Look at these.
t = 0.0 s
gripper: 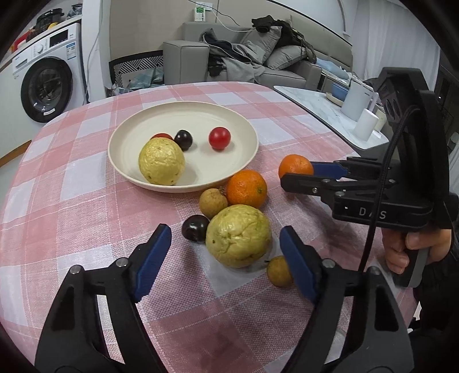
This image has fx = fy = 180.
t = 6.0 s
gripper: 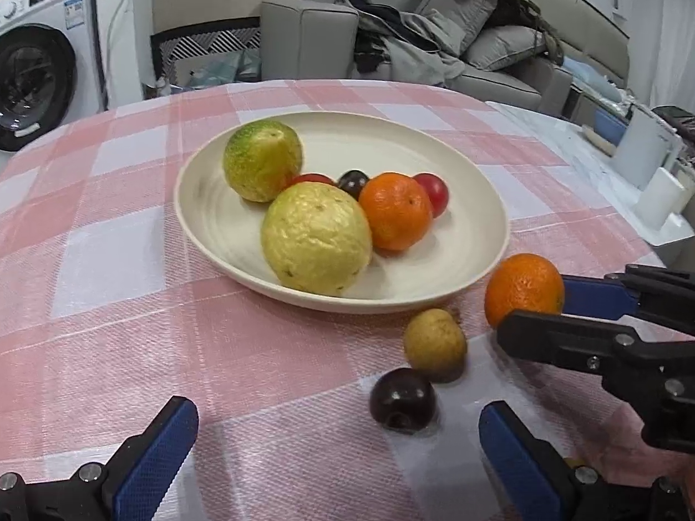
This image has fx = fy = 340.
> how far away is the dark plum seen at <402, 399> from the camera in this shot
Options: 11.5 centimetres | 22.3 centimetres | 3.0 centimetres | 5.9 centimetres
11.5 centimetres
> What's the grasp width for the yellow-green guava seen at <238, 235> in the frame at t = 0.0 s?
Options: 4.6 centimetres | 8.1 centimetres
4.6 centimetres
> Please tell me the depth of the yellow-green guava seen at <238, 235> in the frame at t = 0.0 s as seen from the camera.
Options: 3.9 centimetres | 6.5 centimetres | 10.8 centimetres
10.8 centimetres
